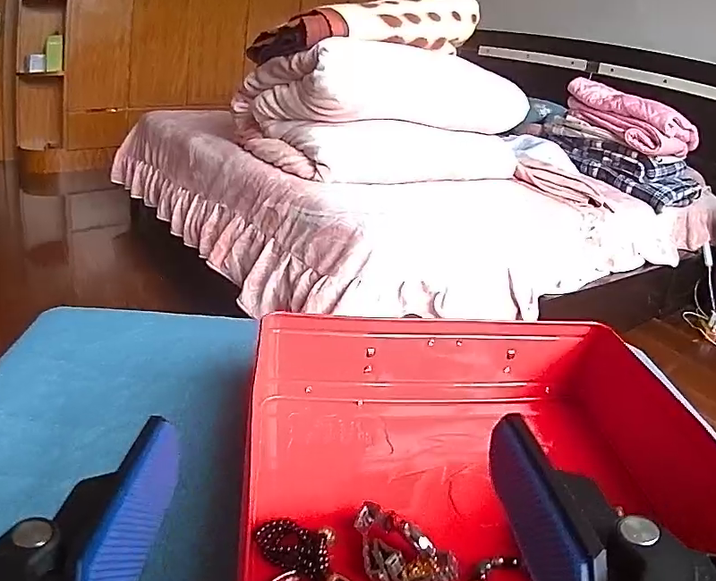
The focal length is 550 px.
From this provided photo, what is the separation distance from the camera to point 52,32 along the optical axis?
269.3 cm

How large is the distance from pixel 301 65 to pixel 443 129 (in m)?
0.38

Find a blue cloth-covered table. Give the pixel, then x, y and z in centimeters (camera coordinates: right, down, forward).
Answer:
(120, 385), at (-16.4, 6.7, 35.3)

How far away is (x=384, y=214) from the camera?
1.03 metres

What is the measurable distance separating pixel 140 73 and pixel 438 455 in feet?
10.71

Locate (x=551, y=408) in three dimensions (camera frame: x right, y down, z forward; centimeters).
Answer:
(14.4, 8.8, 38.4)

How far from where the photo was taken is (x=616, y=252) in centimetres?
144.2

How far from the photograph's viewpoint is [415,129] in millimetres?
1222

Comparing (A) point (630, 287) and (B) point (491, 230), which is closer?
(B) point (491, 230)

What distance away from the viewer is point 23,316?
143.9cm

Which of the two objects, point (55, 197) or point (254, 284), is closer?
point (254, 284)

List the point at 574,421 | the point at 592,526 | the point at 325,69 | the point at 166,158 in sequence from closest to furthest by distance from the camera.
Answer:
1. the point at 592,526
2. the point at 574,421
3. the point at 325,69
4. the point at 166,158

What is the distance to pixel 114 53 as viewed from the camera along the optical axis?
280.3 cm

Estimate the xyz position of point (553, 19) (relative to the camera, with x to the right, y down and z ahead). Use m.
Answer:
(1.101, -1.495, 2.649)

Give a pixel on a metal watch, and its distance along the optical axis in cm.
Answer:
(406,551), 23.7 cm

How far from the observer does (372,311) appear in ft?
3.27

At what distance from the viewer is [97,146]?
117.27 inches

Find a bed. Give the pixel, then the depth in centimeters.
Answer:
[424,215], 107.6 centimeters

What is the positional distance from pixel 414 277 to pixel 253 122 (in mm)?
662

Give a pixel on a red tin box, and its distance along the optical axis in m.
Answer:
[406, 376], 0.371 m

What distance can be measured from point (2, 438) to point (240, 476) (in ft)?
0.51
